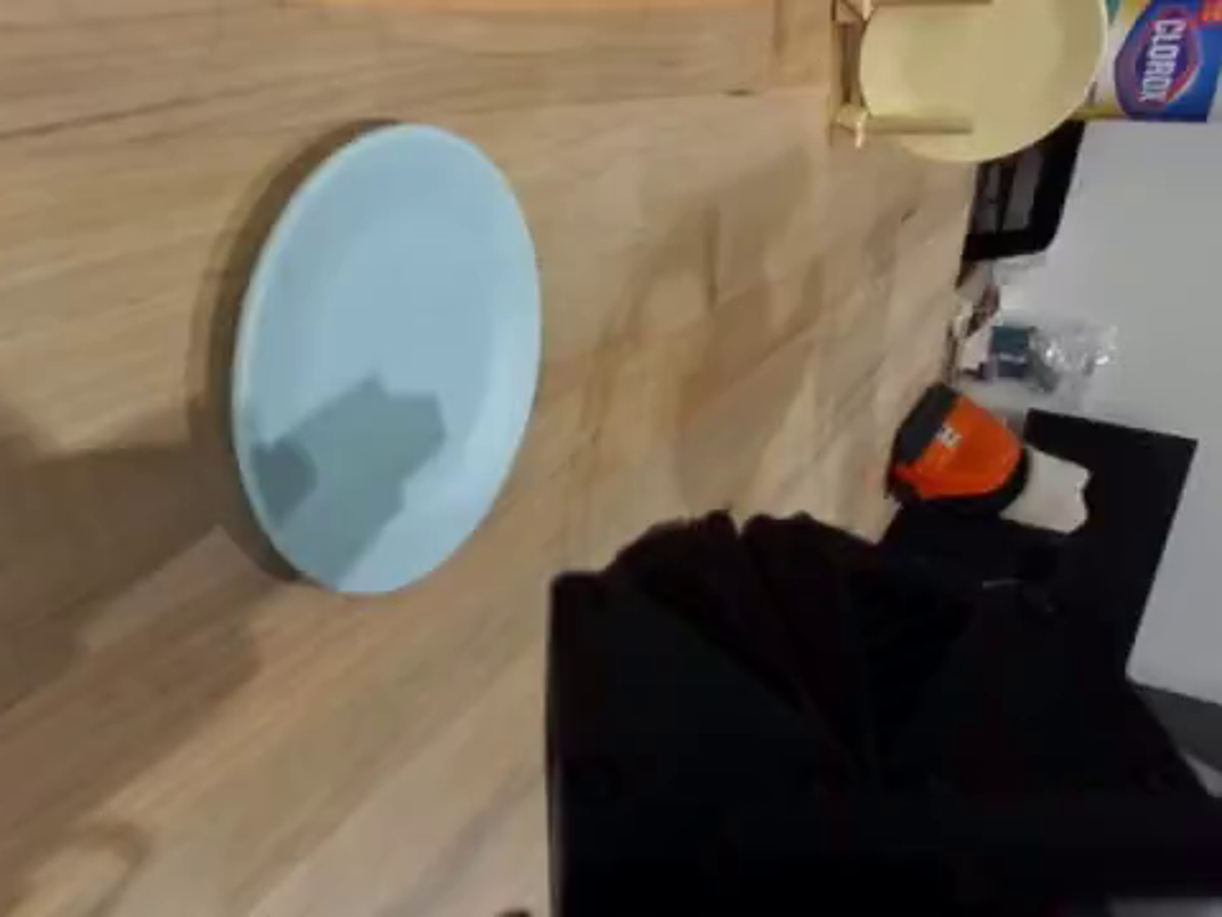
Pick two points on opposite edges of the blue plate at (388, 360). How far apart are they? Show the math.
Real size: about 11.2 cm
Edge pixels: (365, 591), (393, 123)
Size in the image = sqrt((393 - 365)^2 + (591 - 123)^2) = 469 px
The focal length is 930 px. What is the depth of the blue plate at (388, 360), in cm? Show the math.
Depth = focal length * real size / size in the image = 930 * 11.2 / 469 = 22.2 cm
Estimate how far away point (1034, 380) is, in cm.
226.4
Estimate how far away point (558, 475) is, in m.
0.33
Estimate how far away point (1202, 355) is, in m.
2.03
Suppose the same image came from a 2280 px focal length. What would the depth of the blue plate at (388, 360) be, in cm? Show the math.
Depth = focal length * real size / size in the image = 2280 * 11.2 / 469 = 54.4 cm
